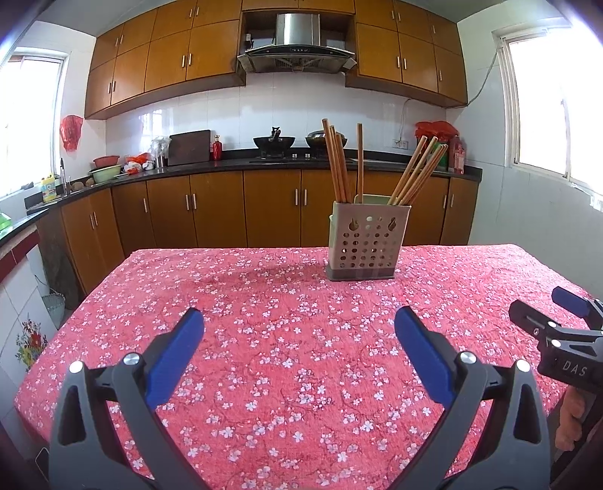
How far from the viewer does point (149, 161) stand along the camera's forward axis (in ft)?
5.692

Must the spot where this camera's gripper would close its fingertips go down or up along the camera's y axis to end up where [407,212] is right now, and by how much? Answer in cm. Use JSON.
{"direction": "up", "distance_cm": 9.2}

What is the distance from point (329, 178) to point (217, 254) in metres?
1.151

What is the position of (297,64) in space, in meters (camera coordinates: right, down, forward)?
(-0.018, -1.456, 1.437)

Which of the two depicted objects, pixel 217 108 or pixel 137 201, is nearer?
pixel 137 201

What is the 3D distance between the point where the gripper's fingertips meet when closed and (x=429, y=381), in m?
0.082

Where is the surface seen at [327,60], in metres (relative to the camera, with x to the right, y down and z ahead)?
(0.210, -1.419, 1.345)

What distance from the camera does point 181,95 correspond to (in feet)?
5.306

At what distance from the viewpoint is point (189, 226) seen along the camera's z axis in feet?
5.033

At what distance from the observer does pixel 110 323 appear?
0.253m

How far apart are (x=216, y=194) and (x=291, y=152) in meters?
0.645

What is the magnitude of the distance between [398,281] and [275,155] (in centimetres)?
146.0

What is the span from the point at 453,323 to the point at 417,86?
1.944m

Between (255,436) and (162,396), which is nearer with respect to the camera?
(162,396)

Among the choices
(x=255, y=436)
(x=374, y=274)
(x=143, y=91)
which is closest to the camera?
(x=255, y=436)

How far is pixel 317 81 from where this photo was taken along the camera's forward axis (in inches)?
65.89

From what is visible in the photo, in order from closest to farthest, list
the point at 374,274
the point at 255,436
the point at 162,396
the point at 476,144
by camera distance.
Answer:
1. the point at 162,396
2. the point at 255,436
3. the point at 374,274
4. the point at 476,144

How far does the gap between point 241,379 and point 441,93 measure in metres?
2.279

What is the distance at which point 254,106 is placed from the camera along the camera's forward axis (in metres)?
1.733

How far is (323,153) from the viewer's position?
163.7cm

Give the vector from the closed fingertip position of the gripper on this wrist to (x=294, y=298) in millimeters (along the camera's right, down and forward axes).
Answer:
(-9, 47, 227)

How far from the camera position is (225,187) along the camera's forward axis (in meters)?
1.449

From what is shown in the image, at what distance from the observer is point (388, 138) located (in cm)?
189.8

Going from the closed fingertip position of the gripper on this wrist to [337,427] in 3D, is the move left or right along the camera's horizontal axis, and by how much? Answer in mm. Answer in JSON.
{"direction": "right", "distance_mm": 34}

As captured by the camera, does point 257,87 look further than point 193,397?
Yes

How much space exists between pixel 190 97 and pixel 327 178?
1520 millimetres

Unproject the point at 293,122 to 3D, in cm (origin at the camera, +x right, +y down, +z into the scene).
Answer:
(-5.6, -107.2, 181.5)
